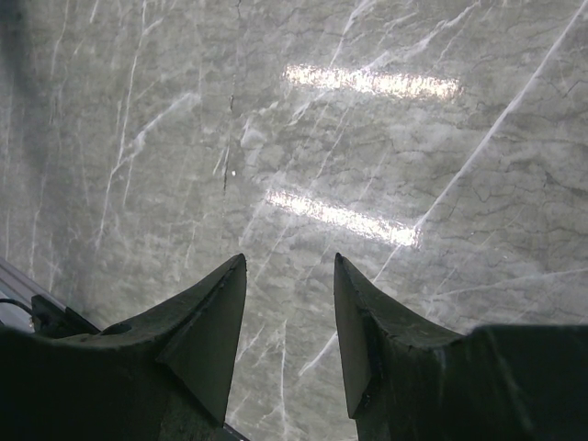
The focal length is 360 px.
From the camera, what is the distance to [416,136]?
21.3 cm

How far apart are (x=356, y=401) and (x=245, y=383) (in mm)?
281

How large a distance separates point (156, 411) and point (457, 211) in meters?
0.189

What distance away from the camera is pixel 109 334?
0.071 meters

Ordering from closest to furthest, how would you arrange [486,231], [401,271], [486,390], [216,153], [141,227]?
[486,390]
[486,231]
[401,271]
[216,153]
[141,227]

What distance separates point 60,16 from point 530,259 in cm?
48.6

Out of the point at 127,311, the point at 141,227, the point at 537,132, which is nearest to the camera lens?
the point at 537,132

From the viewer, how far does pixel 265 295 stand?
0.986ft

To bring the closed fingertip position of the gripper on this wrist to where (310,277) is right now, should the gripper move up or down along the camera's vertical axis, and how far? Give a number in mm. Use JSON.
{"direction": "down", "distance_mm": 25}

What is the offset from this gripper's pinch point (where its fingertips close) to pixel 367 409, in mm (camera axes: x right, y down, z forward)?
(19, 21, -74)

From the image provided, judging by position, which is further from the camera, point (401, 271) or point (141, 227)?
point (141, 227)

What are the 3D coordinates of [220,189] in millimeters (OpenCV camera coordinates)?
(-67, -24, 304)

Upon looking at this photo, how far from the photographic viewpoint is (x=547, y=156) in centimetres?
18.1

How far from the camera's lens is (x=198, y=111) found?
301mm

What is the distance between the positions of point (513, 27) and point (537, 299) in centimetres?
14.3

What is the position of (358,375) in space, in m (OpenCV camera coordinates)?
(0.013, 0.035, 0.081)

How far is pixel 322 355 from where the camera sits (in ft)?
0.922

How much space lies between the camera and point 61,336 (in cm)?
48.2

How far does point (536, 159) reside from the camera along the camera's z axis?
184mm

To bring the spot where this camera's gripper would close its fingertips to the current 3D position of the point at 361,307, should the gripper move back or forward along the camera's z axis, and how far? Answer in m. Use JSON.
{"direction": "back", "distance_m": 0.060}

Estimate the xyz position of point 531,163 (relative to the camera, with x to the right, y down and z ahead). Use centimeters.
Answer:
(11.9, -2.9, 18.5)

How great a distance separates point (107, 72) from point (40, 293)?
38.2 cm

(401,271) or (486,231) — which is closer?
(486,231)

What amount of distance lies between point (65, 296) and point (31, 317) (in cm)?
10.2

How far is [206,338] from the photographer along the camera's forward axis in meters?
0.090

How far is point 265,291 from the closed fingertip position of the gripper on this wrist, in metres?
0.158

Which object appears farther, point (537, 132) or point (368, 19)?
point (368, 19)
